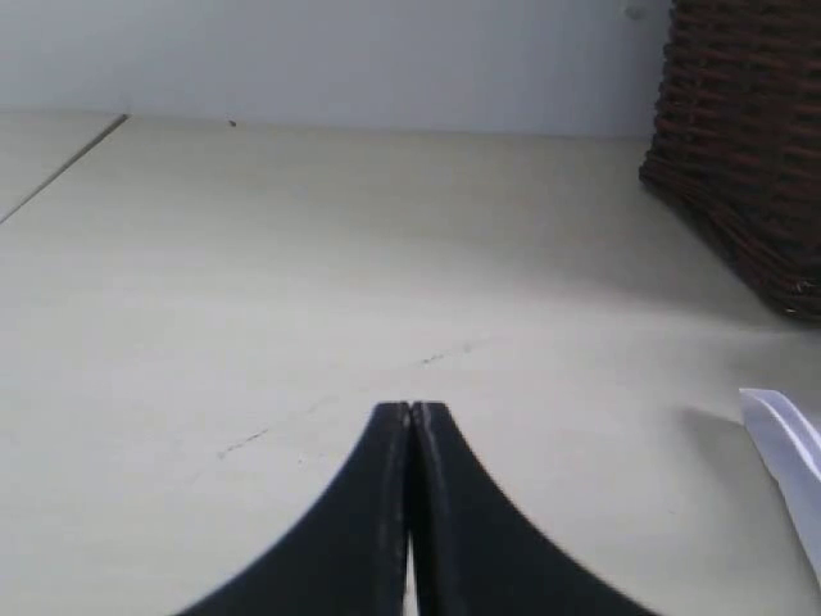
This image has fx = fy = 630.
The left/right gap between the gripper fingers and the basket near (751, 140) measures 22.7 centimeters right.
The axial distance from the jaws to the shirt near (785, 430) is 17.4 centimeters.
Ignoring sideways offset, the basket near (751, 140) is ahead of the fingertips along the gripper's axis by 33.0 centimeters.
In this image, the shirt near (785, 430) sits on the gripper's right.
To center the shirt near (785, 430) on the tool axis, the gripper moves 18.9 centimeters right and 11.2 centimeters down.
